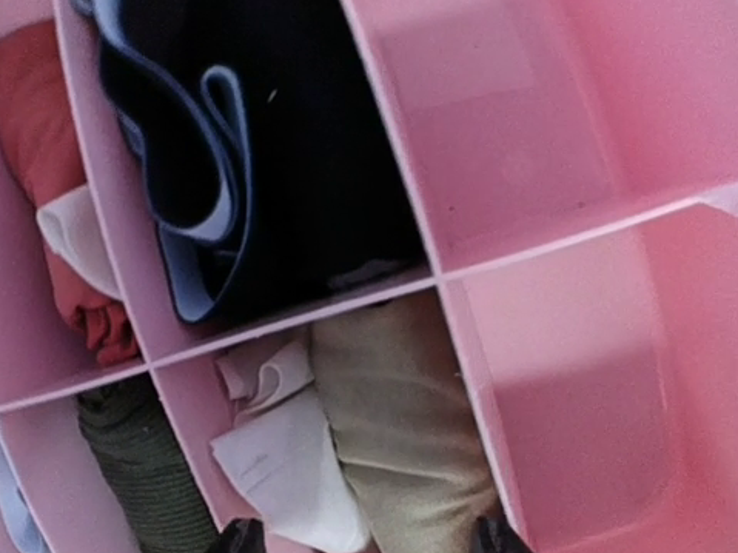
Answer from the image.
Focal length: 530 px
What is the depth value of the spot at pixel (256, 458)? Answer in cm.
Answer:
10.9 centimeters
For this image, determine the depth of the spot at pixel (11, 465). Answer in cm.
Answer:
10.9 centimeters
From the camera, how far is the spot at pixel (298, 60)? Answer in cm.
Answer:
10.6 centimeters
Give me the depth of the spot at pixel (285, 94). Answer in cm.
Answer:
10.7 centimeters
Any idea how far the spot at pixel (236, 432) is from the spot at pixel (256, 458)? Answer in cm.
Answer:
0.7 centimeters
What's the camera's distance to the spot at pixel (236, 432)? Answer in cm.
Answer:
10.8 centimeters
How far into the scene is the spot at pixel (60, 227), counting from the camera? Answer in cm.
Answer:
10.0 centimeters
